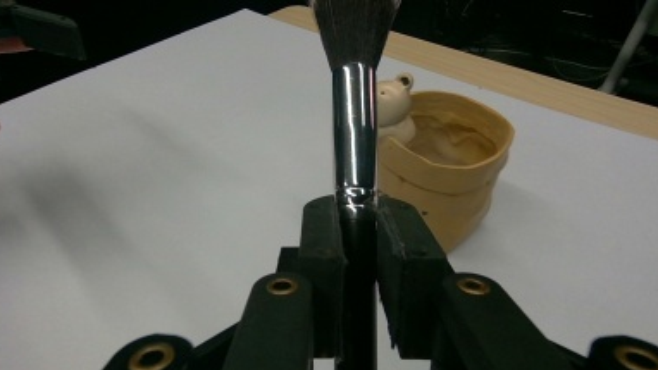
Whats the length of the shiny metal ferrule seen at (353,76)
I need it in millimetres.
37 millimetres or so.
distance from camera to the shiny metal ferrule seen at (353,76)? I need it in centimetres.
The depth is 8.9 centimetres.
